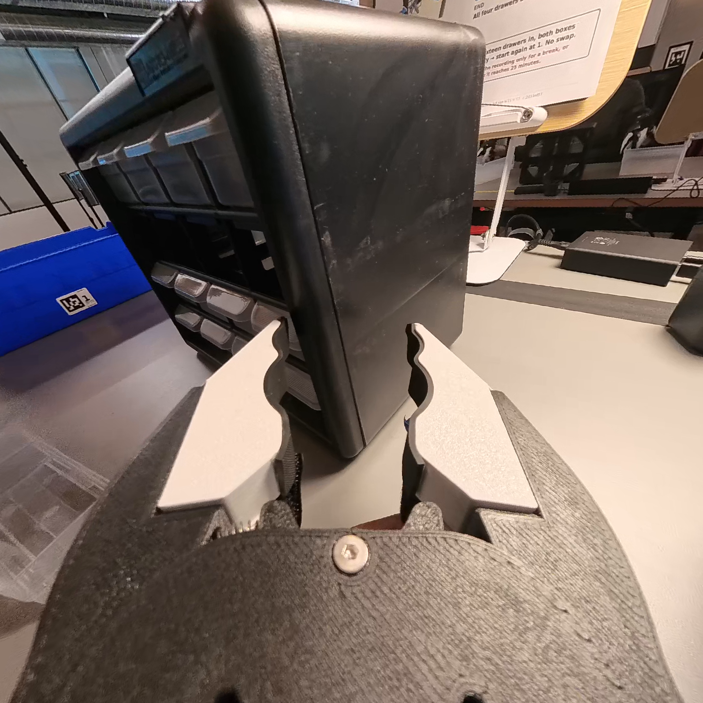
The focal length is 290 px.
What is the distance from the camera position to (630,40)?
27.7 centimetres

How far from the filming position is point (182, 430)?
0.252 ft

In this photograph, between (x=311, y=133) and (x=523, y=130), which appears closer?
(x=311, y=133)

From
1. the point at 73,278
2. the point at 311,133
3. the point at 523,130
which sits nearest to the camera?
the point at 311,133

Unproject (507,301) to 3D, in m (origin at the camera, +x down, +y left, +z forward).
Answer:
(-0.056, -0.175, 0.331)

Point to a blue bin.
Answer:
(57, 285)

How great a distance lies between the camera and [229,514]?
0.062 m

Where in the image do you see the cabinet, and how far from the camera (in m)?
(380, 228), 0.139 m

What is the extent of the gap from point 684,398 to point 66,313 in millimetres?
724

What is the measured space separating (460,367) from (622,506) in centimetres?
14.2

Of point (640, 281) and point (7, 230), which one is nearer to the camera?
point (640, 281)

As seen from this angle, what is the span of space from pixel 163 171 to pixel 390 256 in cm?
13.2

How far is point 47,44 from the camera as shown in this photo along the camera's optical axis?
4.423 metres

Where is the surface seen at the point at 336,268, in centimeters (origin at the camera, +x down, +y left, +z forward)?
(-3.6, 0.6, 12.6)

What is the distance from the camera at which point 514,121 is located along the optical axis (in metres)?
0.340

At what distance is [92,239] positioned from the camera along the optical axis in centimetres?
60.4

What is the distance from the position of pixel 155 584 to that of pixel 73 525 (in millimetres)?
231

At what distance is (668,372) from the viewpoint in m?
0.222

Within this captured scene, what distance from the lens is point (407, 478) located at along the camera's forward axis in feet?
0.582
